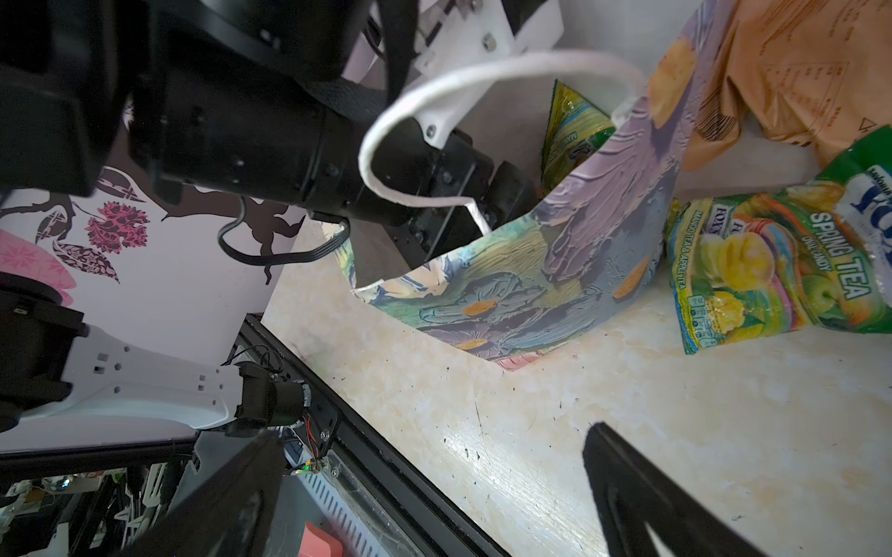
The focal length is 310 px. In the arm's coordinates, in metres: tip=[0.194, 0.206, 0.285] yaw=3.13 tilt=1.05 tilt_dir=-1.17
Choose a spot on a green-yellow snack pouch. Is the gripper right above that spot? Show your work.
Green-yellow snack pouch: pixel (782, 260)
Where the gripper would land: (591, 429)
Error right in the image ~ 0.159 m
Error up in the image ~ 0.105 m
Image right, in the arm's axes = (cos(yaw), sin(yaw)) = (cos(3.13), sin(3.13)) = (-1.000, 0.012)
Image up, in the arm's axes = (-sin(yaw), cos(yaw)) = (-0.012, -1.000)
Move = error right * image right + error up * image up = 0.159 * (-1.000, 0.012) + 0.105 * (-0.012, -1.000) = (-0.160, -0.103) m
New position = tip + move = (0.194, 0.206) + (-0.160, -0.103) = (0.034, 0.103) m
Length of the move = sqrt((-0.160)**2 + (-0.103)**2) = 0.190 m
Lined up (within 0.02 m)? 0.190 >= 0.02, so no
